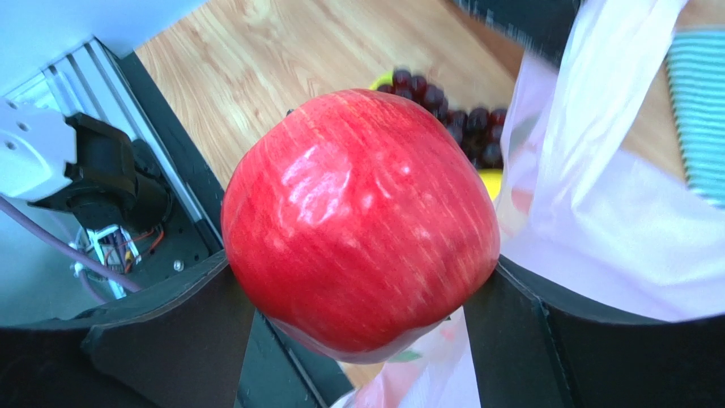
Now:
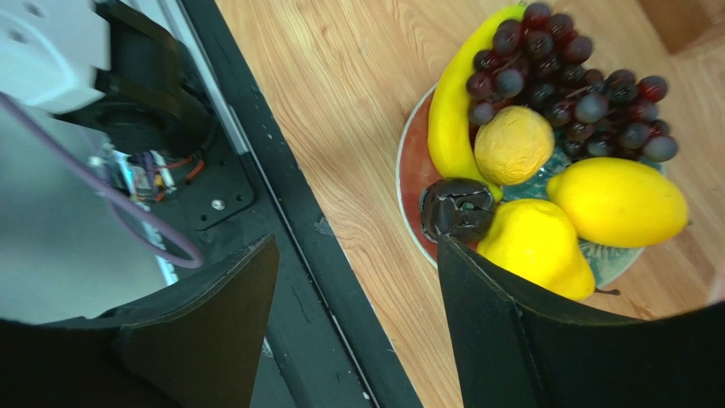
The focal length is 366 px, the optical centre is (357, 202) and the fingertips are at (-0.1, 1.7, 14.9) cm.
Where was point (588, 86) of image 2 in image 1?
[453, 122]
